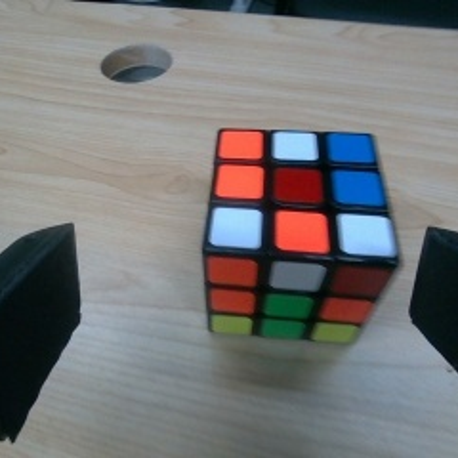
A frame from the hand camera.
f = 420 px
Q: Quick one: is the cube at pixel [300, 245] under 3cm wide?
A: No.
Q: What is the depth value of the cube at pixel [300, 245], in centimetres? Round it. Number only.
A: 12
